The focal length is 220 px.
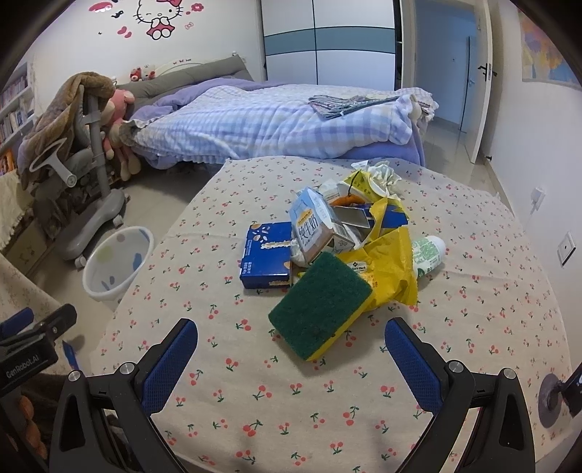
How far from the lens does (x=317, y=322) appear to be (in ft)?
0.60

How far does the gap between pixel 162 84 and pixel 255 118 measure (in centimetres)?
146.2

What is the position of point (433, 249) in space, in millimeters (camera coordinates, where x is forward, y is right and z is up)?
(251, 182, 9)

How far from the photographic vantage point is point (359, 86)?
1.77 meters

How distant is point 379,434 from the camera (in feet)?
0.45

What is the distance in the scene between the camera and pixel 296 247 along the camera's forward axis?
0.869 feet

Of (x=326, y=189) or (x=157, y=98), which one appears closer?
(x=326, y=189)

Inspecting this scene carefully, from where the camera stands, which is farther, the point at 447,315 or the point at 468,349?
the point at 447,315

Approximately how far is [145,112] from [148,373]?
1631mm

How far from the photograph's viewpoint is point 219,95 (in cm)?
112.7

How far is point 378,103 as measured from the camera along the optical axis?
40.9cm

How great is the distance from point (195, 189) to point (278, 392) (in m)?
1.18

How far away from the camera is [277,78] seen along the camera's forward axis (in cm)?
216.0

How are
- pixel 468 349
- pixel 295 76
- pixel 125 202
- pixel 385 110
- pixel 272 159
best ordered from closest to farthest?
1. pixel 468 349
2. pixel 385 110
3. pixel 272 159
4. pixel 125 202
5. pixel 295 76

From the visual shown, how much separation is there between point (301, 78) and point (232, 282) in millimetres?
2750

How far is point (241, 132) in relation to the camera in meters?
0.63

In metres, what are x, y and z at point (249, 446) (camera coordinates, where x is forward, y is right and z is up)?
(0.138, -0.037, -0.164)
